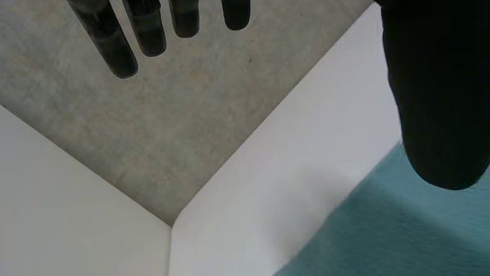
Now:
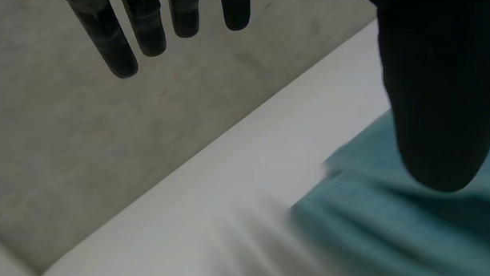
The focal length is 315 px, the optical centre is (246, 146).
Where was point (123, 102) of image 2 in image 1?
[215, 41]
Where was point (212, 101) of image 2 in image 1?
[305, 23]
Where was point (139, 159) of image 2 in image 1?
[241, 99]
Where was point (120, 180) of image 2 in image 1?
[226, 124]
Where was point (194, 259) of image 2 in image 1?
[356, 174]
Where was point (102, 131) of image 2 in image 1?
[201, 77]
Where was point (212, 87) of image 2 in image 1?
[303, 6]
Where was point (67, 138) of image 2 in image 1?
[170, 89]
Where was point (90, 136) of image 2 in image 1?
[190, 84]
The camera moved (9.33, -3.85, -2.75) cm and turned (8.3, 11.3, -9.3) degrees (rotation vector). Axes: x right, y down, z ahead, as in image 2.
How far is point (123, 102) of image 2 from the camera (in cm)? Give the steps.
Same point in image 1: (215, 41)
Lens distortion: small
Without the rotation = (215, 41) rotated by (-8.3, -11.3, 9.3) degrees = (167, 78)
Disparity in x = 167 − 123 = 44 px
Pixels from centre = 167 − 246 = -79 px
Depth = (focal length × move right − pixels from centre × move ahead) ÷ disparity = (315 × 9.33 − (-79) × (-2.75)) ÷ 44 = (2938.95 − 217.25) ÷ 44 = 2721.7 ÷ 44 = 61.9 cm
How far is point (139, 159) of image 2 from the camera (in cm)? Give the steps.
Same point in image 1: (241, 99)
Lens distortion: small
Without the rotation = (241, 99) rotated by (-8.3, -11.3, 9.3) degrees = (183, 139)
Disparity in x = 183 − 139 = 44 px
Pixels from centre = 183 − 246 = -63 px
Depth = (focal length × move right − pixels from centre × move ahead) ÷ disparity = (315 × 9.33 − (-63) × (-2.75)) ÷ 44 = (2938.95 − 173.25) ÷ 44 = 2765.7 ÷ 44 = 62.9 cm
